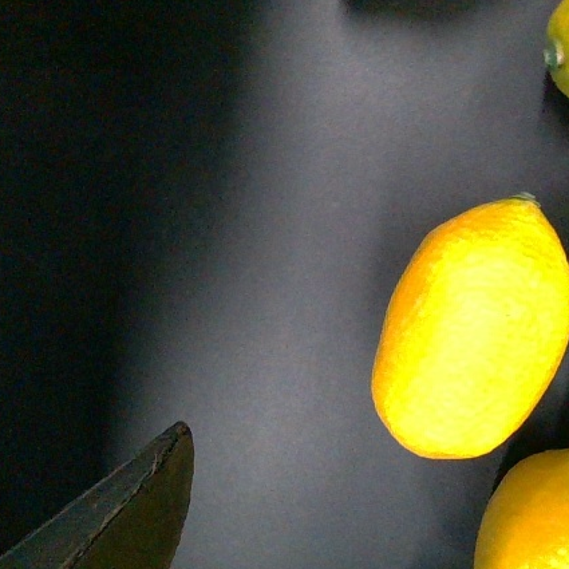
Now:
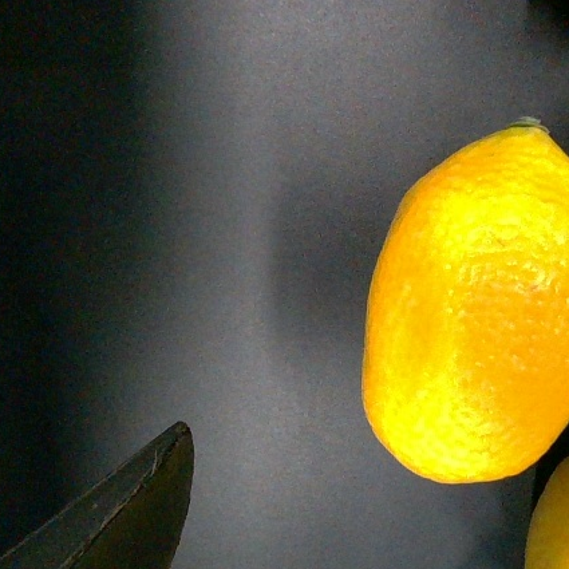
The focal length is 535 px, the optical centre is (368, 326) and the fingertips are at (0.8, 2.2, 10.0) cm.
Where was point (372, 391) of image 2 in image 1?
[380, 376]
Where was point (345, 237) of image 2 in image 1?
[376, 259]
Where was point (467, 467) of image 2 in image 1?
[443, 442]
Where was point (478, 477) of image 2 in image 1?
[450, 452]
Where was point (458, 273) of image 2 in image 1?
[456, 298]
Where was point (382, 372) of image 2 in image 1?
[390, 362]
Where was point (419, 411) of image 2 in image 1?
[413, 394]
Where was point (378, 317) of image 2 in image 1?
[392, 323]
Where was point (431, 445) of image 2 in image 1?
[419, 420]
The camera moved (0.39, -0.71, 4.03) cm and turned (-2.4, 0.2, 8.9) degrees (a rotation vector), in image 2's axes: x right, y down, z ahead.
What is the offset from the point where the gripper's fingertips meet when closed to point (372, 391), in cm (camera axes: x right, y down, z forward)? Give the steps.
Match in image 1: (380, 376)
Lens distortion: small
Corrected for the turn = (380, 376) rotated by (2.4, -0.2, -8.9) degrees = (384, 351)
Shift in y = 351 − 391 = -40 px
Pixels from centre = 351 − 326 = 25 px
Depth = (focal length × move down − pixels from centre × move ahead) / shift = (535 × (-0.71) − 25 × 4.03) / (-40) = (-379.85 − 100.75) / (-40) = -480.6 / (-40) = 12.0 cm
Right of the camera = (x − centre x) × depth / focal length = (372 − 368) × 12.0 / 535 = 0.1 cm
Down from the camera = (y − centre y) × depth / focal length = (391 − 326) × 12.0 / 535 = 1.5 cm
Offset = (right, down, depth) − fingertips = (0.1, 1.5, 12.0) − (0.8, 2.2, 10.0) = (-0.7, -0.7, 2.0) cm
Between the fingers? no
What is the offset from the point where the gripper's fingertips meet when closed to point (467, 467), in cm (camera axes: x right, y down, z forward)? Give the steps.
Match in image 1: (443, 442)
Lens distortion: small
Corrected for the turn = (443, 442) rotated by (2.4, -0.2, -8.9) degrees = (456, 406)
Shift in y = 406 − 467 = -61 px
Pixels from centre = 406 − 326 = 80 px
Depth = (focal length × move down − pixels from centre × move ahead) / shift = (535 × (-0.71) − 80 × 4.03) / (-61) = (-379.85 − 322.4) / (-61) = -702.25 / (-61) = 11.5 cm
Right of the camera = (x − centre x) × depth / focal length = (467 − 368) × 11.5 / 535 = 2.1 cm
Down from the camera = (y − centre y) × depth / focal length = (467 − 326) × 11.5 / 535 = 3.0 cm
Offset = (right, down, depth) − fingertips = (2.1, 3.0, 11.5) − (0.8, 2.2, 10.0) = (1.3, 0.8, 1.5) cm
Between the fingers? maybe
